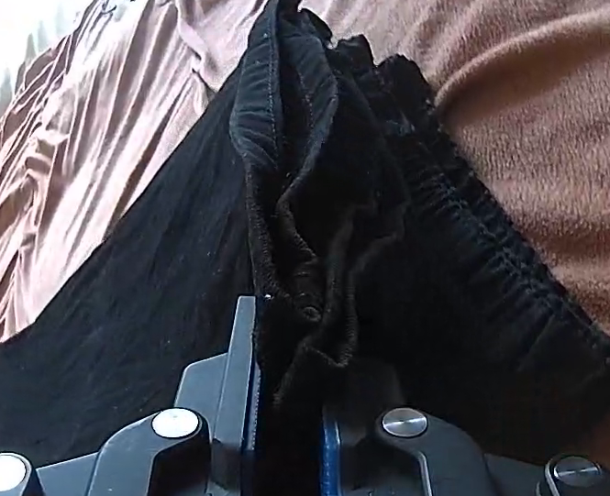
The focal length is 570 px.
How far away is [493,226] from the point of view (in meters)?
0.175

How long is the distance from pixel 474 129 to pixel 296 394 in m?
0.151

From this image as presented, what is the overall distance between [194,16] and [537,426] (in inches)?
18.43

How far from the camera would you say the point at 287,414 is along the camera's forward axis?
105 mm

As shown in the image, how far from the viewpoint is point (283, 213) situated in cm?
13.2

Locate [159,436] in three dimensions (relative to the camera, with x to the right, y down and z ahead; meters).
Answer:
(-0.021, 0.029, 0.082)

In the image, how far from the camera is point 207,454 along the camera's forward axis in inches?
3.32

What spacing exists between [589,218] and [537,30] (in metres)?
0.082

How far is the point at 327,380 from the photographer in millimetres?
103

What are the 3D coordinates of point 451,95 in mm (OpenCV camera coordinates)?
(61, -61, 227)

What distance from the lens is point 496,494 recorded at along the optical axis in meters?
0.074

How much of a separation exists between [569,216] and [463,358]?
6.5 cm

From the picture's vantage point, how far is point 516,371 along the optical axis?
0.142m

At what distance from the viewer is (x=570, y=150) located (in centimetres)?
18.7

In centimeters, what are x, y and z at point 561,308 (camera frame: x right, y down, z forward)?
(6.9, 1.8, 14.6)

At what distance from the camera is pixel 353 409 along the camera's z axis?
96 millimetres

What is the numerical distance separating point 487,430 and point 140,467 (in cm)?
9.7
